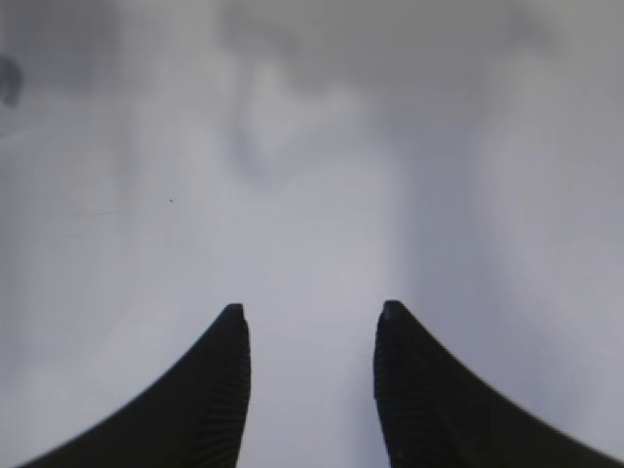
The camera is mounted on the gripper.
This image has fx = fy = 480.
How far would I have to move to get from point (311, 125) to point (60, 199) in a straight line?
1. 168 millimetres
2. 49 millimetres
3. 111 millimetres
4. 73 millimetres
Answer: 1. 168 millimetres
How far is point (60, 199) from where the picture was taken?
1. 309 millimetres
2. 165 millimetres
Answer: 1. 309 millimetres
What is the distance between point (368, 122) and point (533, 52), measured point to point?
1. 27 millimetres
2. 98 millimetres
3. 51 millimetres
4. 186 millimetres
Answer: 2. 98 millimetres
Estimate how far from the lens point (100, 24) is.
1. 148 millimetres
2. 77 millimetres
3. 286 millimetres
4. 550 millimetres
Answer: 3. 286 millimetres
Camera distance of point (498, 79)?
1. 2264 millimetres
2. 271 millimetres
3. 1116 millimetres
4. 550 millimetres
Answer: 2. 271 millimetres
